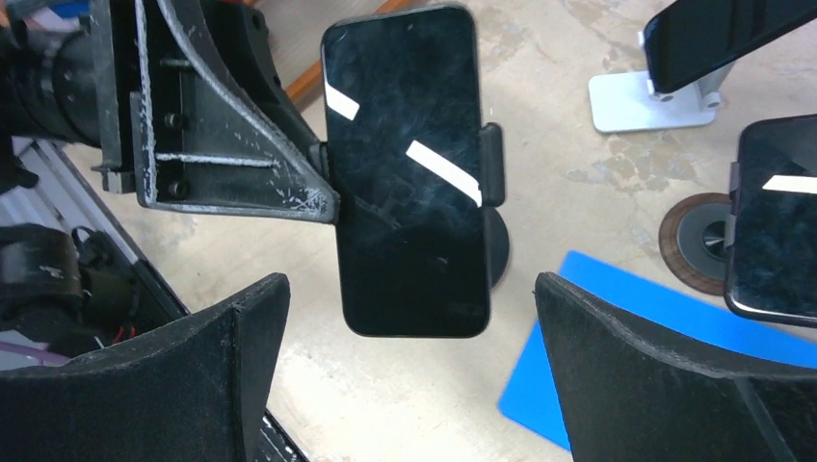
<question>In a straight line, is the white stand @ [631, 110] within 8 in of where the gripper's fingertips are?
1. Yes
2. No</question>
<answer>2</answer>
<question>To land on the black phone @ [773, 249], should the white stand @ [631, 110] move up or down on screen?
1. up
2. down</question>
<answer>2</answer>
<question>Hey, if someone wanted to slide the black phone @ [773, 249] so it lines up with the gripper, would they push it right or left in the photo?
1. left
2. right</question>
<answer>1</answer>
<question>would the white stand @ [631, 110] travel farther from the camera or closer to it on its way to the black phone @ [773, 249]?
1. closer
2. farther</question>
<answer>1</answer>
